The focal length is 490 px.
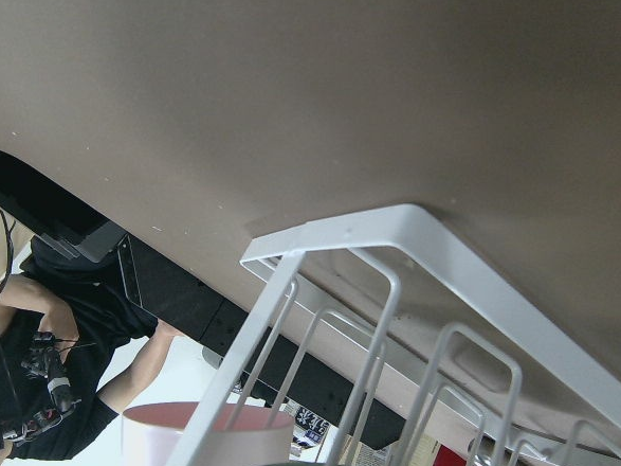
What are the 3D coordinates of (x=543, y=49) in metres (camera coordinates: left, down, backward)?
(-0.038, -0.030, -0.081)

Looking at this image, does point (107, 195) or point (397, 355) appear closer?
point (397, 355)

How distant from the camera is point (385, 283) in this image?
21.0cm

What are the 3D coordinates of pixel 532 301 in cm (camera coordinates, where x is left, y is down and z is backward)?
(-7.1, 2.2, -15.9)

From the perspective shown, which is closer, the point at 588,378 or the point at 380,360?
the point at 588,378

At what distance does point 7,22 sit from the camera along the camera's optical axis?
0.171 meters

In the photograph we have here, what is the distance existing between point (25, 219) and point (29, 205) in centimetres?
1.2

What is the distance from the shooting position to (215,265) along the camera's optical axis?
13.82 inches

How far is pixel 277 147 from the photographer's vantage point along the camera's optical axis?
0.154m

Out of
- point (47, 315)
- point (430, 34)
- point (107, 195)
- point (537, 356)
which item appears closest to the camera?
point (430, 34)

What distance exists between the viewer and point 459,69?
9.3cm

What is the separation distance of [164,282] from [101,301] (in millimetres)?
1070

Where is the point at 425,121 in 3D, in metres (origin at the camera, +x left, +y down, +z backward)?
(-0.026, -0.025, -0.110)

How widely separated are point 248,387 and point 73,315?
4.262 ft

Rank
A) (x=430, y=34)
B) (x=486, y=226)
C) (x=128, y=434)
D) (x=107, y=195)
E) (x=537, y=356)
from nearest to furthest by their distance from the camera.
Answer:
(x=430, y=34) → (x=486, y=226) → (x=537, y=356) → (x=128, y=434) → (x=107, y=195)

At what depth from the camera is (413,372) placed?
0.289 metres

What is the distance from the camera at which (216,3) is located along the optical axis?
11.0 cm

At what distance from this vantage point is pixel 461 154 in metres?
0.113

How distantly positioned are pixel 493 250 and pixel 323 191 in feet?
0.184

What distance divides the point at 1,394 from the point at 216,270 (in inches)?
47.28

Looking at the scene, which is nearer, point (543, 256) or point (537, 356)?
point (543, 256)

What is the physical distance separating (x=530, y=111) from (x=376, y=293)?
0.474 ft

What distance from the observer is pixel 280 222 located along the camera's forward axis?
8.26 inches
